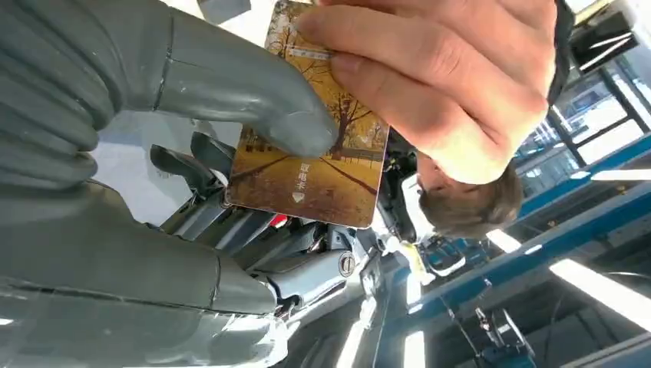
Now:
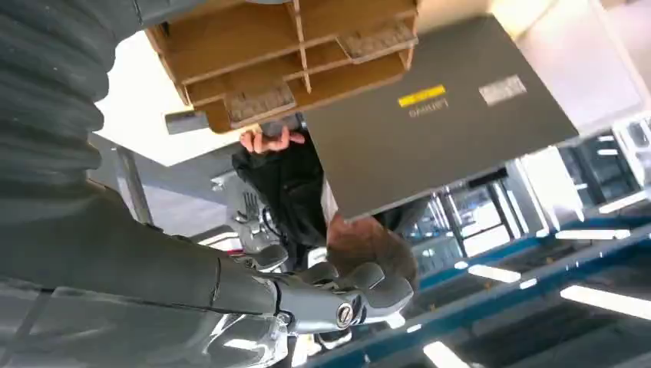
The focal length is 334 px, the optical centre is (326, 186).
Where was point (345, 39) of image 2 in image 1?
out of view
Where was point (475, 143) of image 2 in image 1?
out of view
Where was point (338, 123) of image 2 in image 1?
out of view
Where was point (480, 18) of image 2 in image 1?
out of view
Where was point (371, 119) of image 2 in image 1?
out of view
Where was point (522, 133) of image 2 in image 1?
out of view
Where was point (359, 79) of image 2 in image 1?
out of view
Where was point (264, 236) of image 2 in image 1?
hidden
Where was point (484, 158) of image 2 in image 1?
out of view
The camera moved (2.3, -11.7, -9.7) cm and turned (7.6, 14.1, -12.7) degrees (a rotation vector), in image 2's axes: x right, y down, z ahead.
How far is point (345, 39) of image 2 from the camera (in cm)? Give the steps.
Match in image 1: out of view, so can't triangulate
Estimated depth: about 26.1 cm
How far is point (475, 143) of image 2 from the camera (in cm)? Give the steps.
Match in image 1: out of view, so can't triangulate
Estimated depth: about 46.5 cm
